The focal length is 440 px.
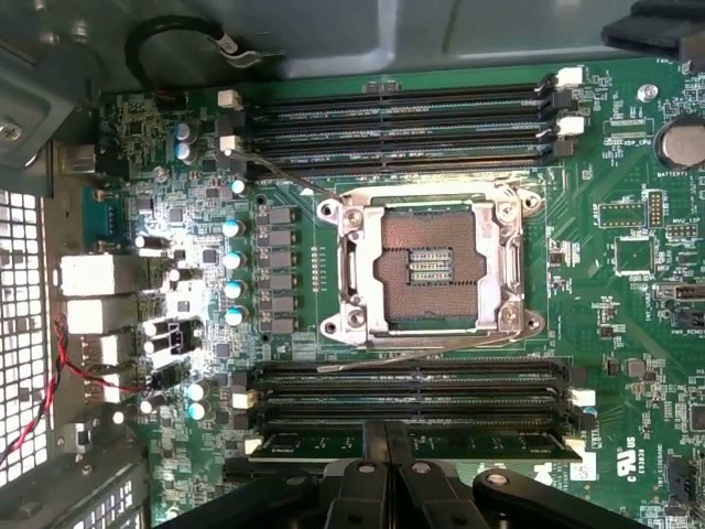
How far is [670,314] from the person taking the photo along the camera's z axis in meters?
0.193

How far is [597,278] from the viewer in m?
0.196

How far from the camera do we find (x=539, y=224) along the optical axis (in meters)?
0.199

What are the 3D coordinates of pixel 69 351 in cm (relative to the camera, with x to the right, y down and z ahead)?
(-12.7, 3.7, 19.3)

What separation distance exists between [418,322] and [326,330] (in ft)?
0.143

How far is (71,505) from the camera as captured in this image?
0.168 metres

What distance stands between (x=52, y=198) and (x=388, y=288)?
153 mm

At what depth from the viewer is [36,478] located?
175mm

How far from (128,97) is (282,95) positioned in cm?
8.0

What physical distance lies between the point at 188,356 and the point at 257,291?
4.8 centimetres

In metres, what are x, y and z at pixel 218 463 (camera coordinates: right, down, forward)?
(-0.066, 0.097, 0.215)

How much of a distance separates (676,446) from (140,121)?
0.297m

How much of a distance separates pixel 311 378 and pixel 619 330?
144 millimetres

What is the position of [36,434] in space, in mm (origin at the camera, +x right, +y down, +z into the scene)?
(-129, 68, 176)

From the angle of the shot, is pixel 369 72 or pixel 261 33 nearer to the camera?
pixel 261 33

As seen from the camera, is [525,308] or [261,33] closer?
[261,33]

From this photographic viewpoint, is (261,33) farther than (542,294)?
No

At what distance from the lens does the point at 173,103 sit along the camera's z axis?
0.213 m

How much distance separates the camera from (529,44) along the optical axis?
184 mm

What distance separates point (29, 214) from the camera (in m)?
0.176

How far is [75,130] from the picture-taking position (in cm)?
20.2
